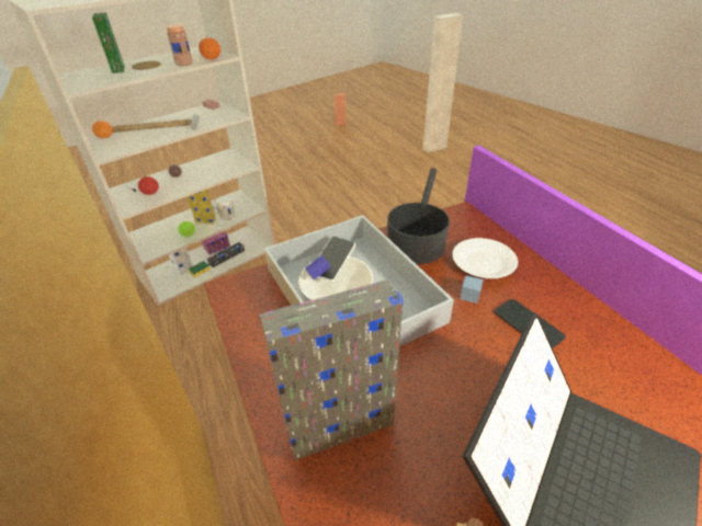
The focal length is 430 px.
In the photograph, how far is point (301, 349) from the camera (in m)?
0.585

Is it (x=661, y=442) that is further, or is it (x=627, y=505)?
(x=661, y=442)

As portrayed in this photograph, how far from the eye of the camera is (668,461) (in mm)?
734

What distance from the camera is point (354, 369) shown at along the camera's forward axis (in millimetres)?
659

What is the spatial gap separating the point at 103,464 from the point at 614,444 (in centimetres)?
80.2

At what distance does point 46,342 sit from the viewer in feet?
1.387

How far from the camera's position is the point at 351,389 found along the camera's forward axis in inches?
27.12

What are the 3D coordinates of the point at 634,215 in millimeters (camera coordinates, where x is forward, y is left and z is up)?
(2414, -1602, 270)

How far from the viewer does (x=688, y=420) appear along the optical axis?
0.804m

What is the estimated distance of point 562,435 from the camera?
77.5cm

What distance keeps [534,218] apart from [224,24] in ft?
4.411

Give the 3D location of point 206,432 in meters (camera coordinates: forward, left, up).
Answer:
(1.476, 0.498, -0.585)

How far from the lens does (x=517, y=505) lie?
0.651 m

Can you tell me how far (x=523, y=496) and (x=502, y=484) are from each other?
0.067m

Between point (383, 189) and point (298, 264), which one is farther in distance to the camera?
point (383, 189)

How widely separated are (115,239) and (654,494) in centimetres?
250.1

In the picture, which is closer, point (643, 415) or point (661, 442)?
point (661, 442)
